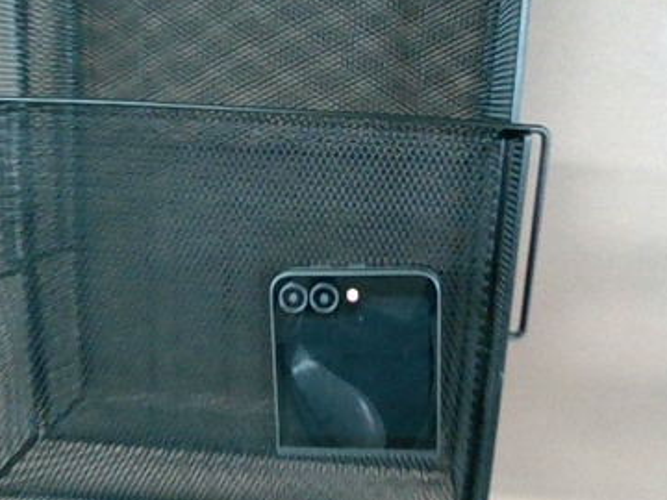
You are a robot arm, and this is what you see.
In terms of distance to the camera, between point (x=288, y=30) and the black flip phone near (x=354, y=362) the larger belongs to point (x=288, y=30).
In terms of distance to the camera, between point (x=93, y=410) and point (x=50, y=471) the larger belongs to point (x=93, y=410).
In terms of distance to the camera, between point (x=336, y=367) and point (x=441, y=473) the larger belongs to point (x=441, y=473).
The distance between the camera and point (x=556, y=178) comes out to 42.3 centimetres.
Measured in 3D, the distance from point (x=50, y=471) to the black flip phone near (x=354, y=362) is 18.5 centimetres.
